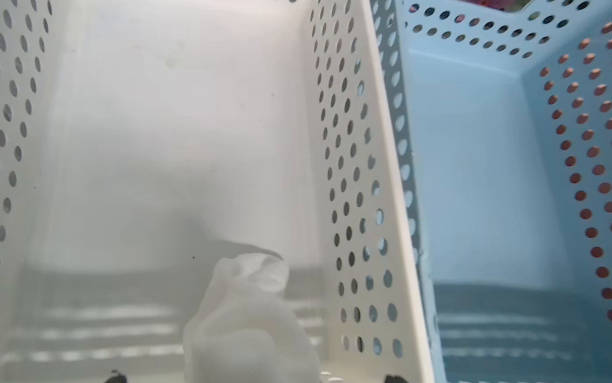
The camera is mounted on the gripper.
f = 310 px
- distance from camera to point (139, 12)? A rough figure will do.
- 9 inches
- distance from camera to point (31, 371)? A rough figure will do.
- 6 inches
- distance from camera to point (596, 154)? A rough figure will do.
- 11 inches
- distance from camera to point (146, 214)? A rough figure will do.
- 7 inches
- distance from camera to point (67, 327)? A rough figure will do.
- 6 inches
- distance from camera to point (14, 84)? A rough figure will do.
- 6 inches
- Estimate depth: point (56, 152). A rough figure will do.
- 7 inches
